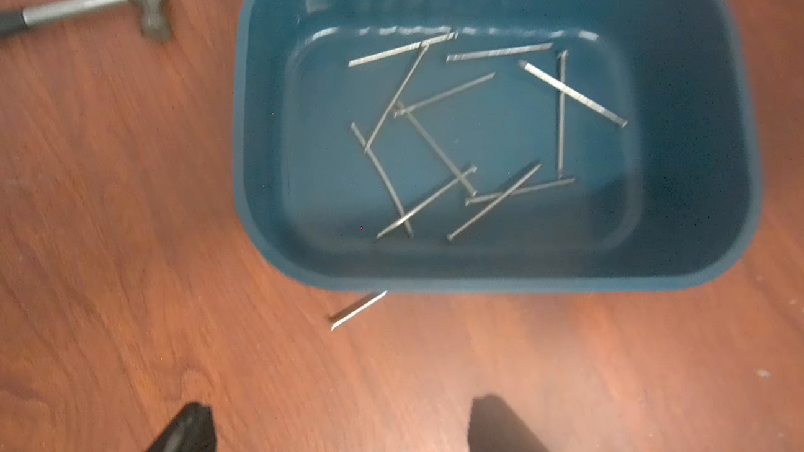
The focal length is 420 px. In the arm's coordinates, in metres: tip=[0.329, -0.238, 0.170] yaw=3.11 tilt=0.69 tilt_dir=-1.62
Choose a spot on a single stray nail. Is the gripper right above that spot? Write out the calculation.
Single stray nail: at (358, 308)
Spot straight below the gripper: (346, 322)
Error right in the picture ≈ 0.008 m
Error up in the picture ≈ 0.007 m
Picture right, in the arm's axes = (cos(yaw), sin(yaw)) = (cos(3.11), sin(3.11)) = (-1.000, 0.032)
Picture up, in the arm's axes = (-sin(yaw), cos(yaw)) = (-0.032, -1.000)
Move = error right × picture right + error up × picture up = 0.008 × (-1.000, 0.032) + 0.007 × (-0.032, -1.000) = (-0.008, -0.007) m
Target = tip + move = (0.329, -0.238) + (-0.008, -0.007) = (0.321, -0.245) m
Length of the move = √((-0.008)² + (-0.007)²) = 0.011 m
Lined up (within 0.02 m)? 0.011 < 0.02, so yes
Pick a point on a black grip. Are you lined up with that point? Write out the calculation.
Black grip: at (18, 17)
Spot straight below the gripper: (346, 322)
Error right in the picture ≈ -0.206 m
Error up in the picture ≈ 0.175 m
Picture right, in the arm's axes = (cos(yaw), sin(yaw)) = (cos(3.11), sin(3.11)) = (-1.000, 0.032)
Picture up, in the arm's axes = (-sin(yaw), cos(yaw)) = (-0.032, -1.000)
Move = error right × picture right + error up × picture up = -0.206 × (-1.000, 0.032) + 0.175 × (-0.032, -1.000) = (0.200, -0.182) m
Target = tip + move = (0.329, -0.238) + (0.200, -0.182) = (0.529, -0.420) m
Length of the move = √(0.200² + (-0.182)²) = 0.270 m
Lined up (within 0.02 m)? 0.270 ≥ 0.02, so no
